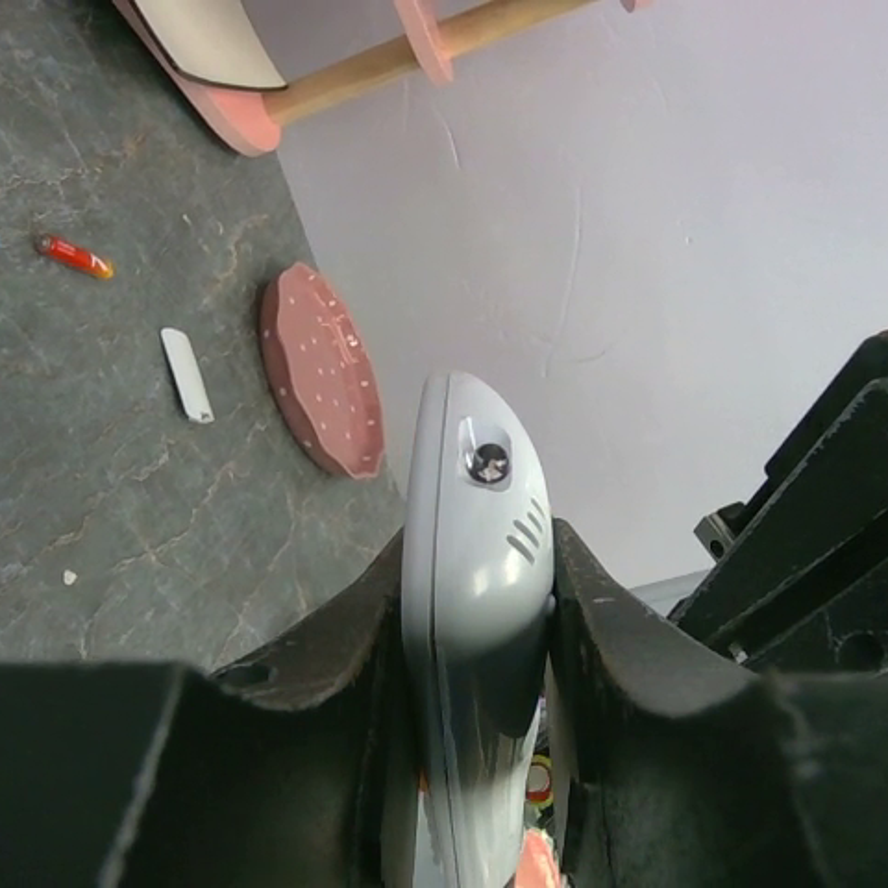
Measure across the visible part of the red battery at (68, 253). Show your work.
Actual size ≈ 4.0 cm
Edge pixels: (36, 240), (111, 272)
Size in pixels = √((111 − 36)² + (272 − 240)²) = 82 px
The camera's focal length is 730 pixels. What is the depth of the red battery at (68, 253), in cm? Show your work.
Distance = focal length × actual size ÷ size in pixels = 730 × 4.0 ÷ 82 = 35.6 cm
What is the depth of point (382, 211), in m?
0.751
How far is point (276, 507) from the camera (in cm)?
51.6
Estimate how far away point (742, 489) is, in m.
0.814
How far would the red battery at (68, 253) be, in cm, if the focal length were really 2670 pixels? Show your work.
Distance = focal length × actual size ÷ size in pixels = 2670 × 4.0 ÷ 82 = 130.2 cm
